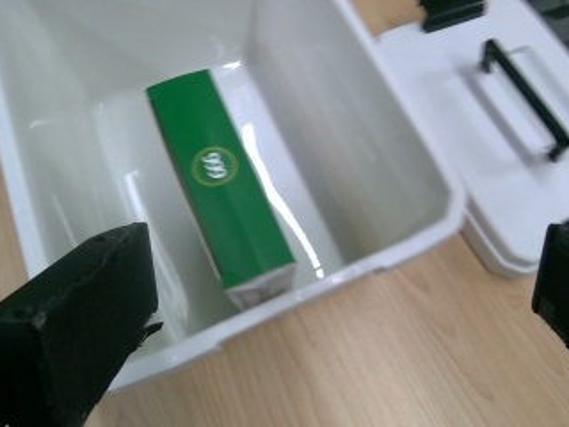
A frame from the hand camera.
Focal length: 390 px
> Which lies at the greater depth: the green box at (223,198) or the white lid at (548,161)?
the white lid
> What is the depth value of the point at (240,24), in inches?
12.4 in
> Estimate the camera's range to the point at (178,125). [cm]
15.8 cm
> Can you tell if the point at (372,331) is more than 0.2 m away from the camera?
yes
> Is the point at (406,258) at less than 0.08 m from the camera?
no
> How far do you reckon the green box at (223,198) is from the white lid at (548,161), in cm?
27.6 cm
